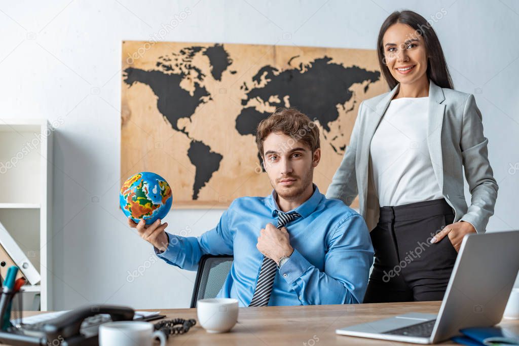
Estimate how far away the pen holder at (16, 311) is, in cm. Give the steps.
Edges: (16, 291), (15, 327)
True size ≈ 7.4 cm
Size in pixels = √((16 - 15)² + (327 - 291)²) = 36 px
Focal length ≈ 500 px
Depth = focal length × true size / size in pixels = 500 × 7.4 / 36 = 102.8 cm
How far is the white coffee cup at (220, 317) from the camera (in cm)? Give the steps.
Edges: (196, 315), (238, 315)
True size ≈ 9.0 cm
Size in pixels = 238 - 196 = 42 px
Depth = focal length × true size / size in pixels = 500 × 9.0 / 42 = 107.1 cm
